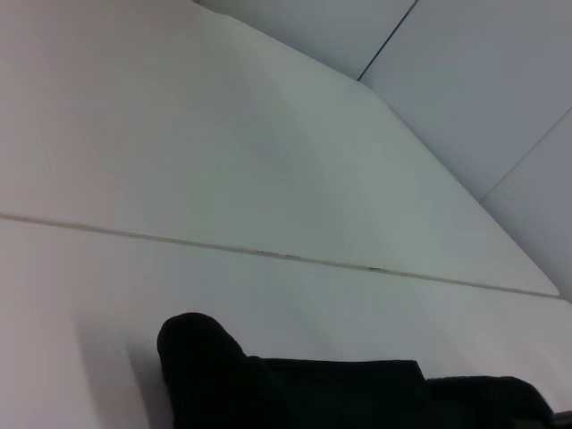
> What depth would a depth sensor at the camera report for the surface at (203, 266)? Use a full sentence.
The scene depth at the surface at (203, 266) is 36.7 cm.
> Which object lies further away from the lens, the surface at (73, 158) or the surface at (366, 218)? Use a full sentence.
In this photo, of the surface at (73, 158) and the surface at (366, 218), the more distant one is the surface at (366, 218).
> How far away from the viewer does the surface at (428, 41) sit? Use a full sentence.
Looking through the camera, the surface at (428, 41) is about 106.3 cm away.
